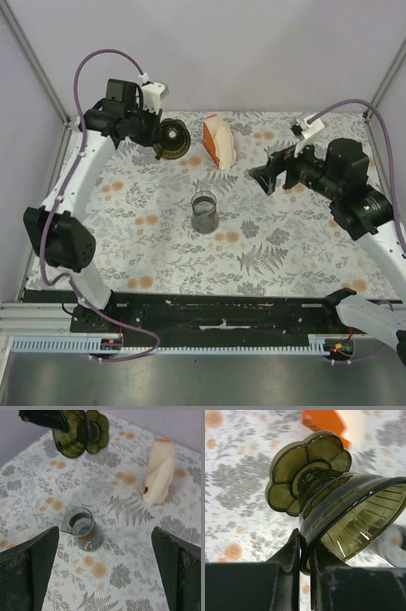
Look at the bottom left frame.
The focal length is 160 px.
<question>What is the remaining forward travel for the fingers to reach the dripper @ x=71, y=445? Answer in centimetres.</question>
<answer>26.1 centimetres.</answer>
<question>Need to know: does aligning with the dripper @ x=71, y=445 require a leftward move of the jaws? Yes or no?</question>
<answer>Yes.</answer>
